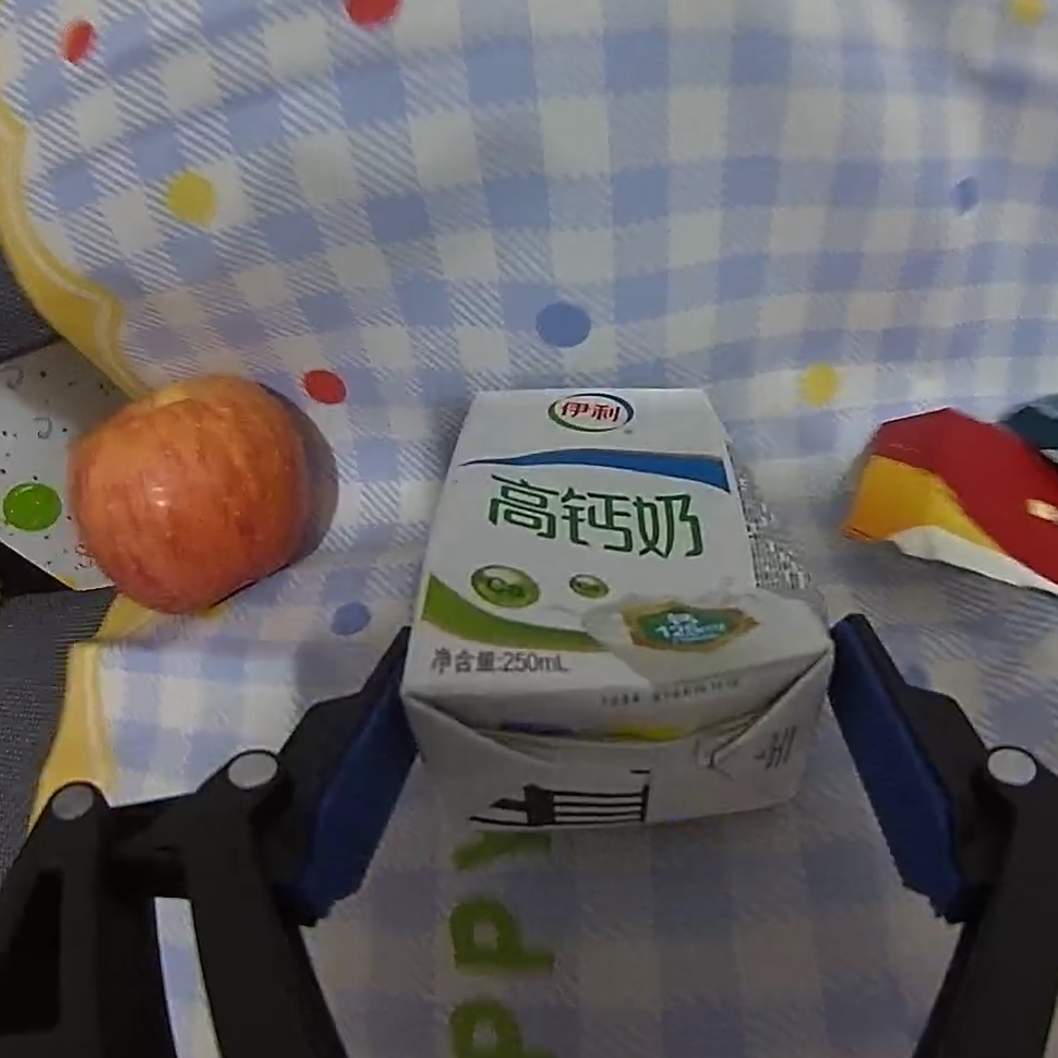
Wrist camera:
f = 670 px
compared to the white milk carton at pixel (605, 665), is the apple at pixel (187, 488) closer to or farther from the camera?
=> farther
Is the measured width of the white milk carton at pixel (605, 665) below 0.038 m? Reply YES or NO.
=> NO
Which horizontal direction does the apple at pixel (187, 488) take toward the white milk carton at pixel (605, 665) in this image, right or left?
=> right
